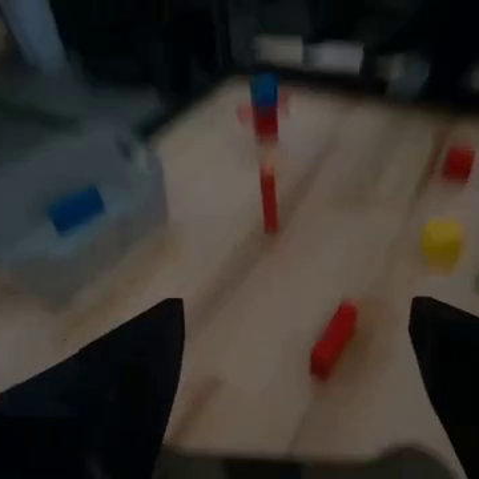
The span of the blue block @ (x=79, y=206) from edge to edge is 3.7 cm.
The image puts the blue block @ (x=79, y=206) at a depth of 50.3 cm.
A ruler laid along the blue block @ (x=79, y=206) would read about 6.2 cm.
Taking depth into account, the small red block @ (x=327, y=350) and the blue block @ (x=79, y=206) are 33.7 cm apart.
